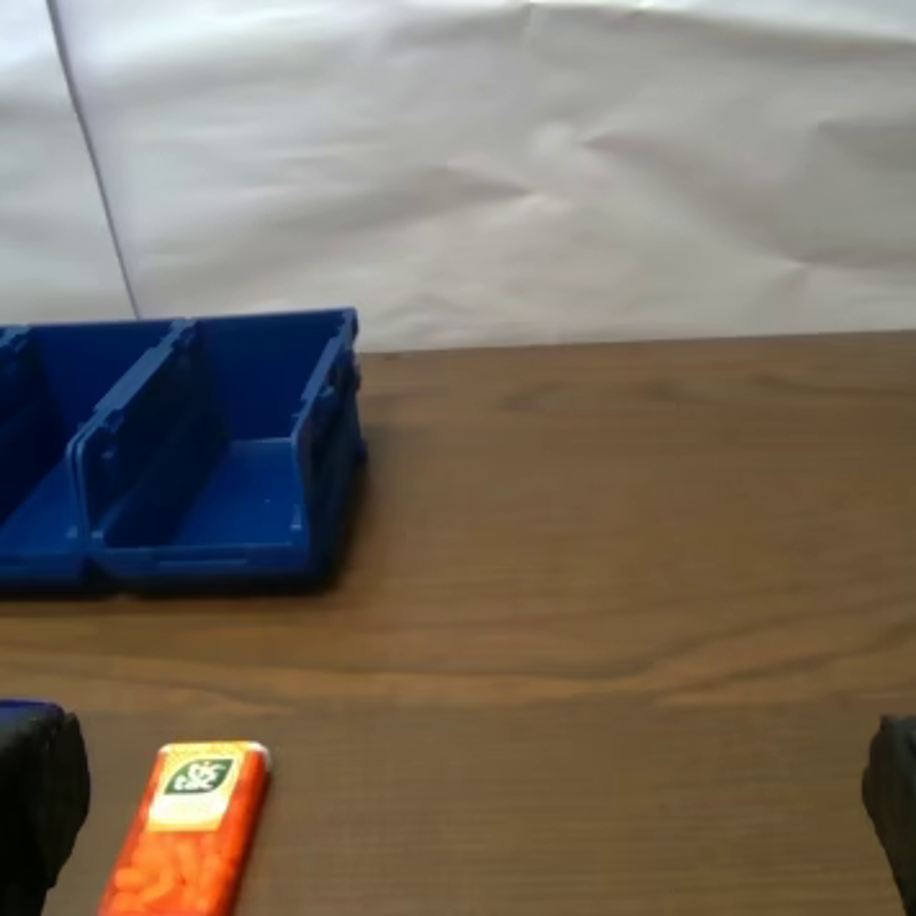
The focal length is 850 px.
> How far does the arm still need to advance before the fingertips are even with the blue tray at (119, 451)? Report lengths in inches. Leave out the unit.
10.1
> how far forward along the tool axis is the orange box at (176, 876) relative to the finger tips
Report lengths in inches. Leave out the unit.
3.4
> In the gripper's own coordinates, how far up or down is the orange box at (176, 876) from its approach axis? Report lengths in inches. Leave out the unit. Count down as positive.
6.1
